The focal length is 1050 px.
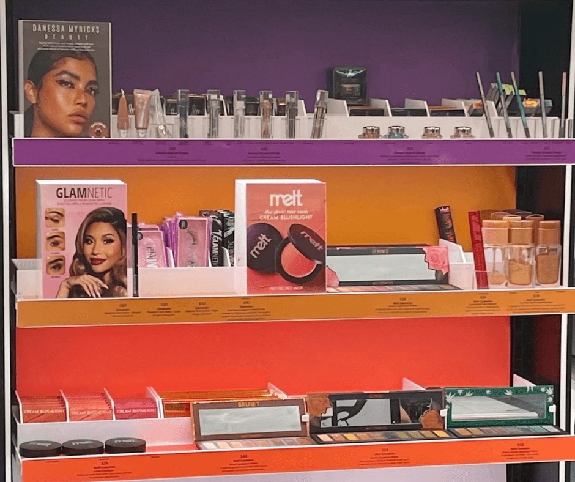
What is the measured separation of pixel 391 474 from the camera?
3711mm

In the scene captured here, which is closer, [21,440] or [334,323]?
[21,440]

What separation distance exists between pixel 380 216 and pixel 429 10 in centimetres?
71

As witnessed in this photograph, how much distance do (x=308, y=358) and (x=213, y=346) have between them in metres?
0.34

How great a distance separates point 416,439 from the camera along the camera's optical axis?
128 inches

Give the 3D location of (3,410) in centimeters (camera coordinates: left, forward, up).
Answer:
(87, 321, -52)

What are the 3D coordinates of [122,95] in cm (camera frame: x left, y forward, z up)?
(49, 310, 43)

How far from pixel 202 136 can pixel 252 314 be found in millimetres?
575

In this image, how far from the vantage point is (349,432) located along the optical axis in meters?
3.30

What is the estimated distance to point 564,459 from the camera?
3.32m

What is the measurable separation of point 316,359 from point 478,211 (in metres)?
0.76

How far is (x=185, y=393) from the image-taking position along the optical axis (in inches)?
135

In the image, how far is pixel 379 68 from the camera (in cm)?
353

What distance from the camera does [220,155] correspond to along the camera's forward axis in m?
3.06

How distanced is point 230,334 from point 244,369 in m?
0.13

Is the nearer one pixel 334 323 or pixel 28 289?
pixel 28 289

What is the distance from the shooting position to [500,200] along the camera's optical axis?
3689mm

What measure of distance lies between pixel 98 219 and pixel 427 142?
1.00 metres

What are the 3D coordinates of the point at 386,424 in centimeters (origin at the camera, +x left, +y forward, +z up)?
(-31, 332, -58)

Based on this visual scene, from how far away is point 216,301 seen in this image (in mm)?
3092
